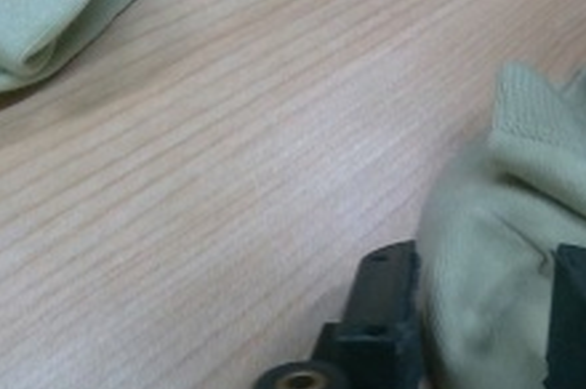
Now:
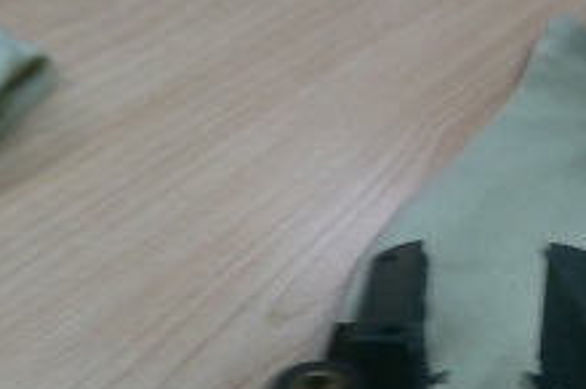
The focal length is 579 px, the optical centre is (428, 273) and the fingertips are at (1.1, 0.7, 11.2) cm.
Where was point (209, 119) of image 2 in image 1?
[335, 35]
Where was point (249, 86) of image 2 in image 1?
[377, 0]
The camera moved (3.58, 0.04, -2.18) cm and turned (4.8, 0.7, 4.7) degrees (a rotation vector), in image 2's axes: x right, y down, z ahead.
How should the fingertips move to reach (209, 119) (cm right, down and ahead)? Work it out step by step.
Same point in image 1: (335, 35)
Lens distortion: small
Corrected for the turn = (335, 35) rotated by (-4.8, -0.7, -4.7) degrees = (314, 98)
Parallax in x = 314 − 209 = 105 px
Pixels from centre = 314 − 428 = -114 px
Depth = (focal length × move right − pixels from centre × move ahead) ÷ parallax = (579 × 3.58 − (-114) × (-2.18)) ÷ 105 = (2072.82 − 248.52) ÷ 105 = 1824.3 ÷ 105 = 17.4 cm
Right of the camera = (x − centre x) × depth ÷ focal length = (209 − 428) × 17.4 ÷ 579 = -6.6 cm
Down from the camera = (y − centre y) × depth ÷ focal length = (119 − 273) × 17.4 ÷ 579 = -4.6 cm
Offset = (right, down, depth) − fingertips = (-6.6, -4.6, 17.4) − (1.1, 0.7, 11.2) = (-7.7, -5.3, 6.2) cm
Between the fingers? no
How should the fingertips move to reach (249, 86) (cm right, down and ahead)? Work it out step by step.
Same point in image 1: (377, 0)
Lens distortion: small
Corrected for the turn = (377, 0) rotated by (-4.8, -0.7, -4.7) degrees = (352, 62)
Parallax in x = 352 − 249 = 103 px
Pixels from centre = 352 − 428 = -76 px
Depth = (focal length × move right − pixels from centre × move ahead) ÷ parallax = (579 × 3.58 − (-76) × (-2.18)) ÷ 103 = (2072.82 − 165.68) ÷ 103 = 1907.14 ÷ 103 = 18.5 cm
Right of the camera = (x − centre x) × depth ÷ focal length = (249 − 428) × 18.5 ÷ 579 = -5.7 cm
Down from the camera = (y − centre y) × depth ÷ focal length = (86 − 273) × 18.5 ÷ 579 = -6.0 cm
Offset = (right, down, depth) − fingertips = (-5.7, -6.0, 18.5) − (1.1, 0.7, 11.2) = (-6.8, -6.7, 7.3) cm
Between the fingers? no
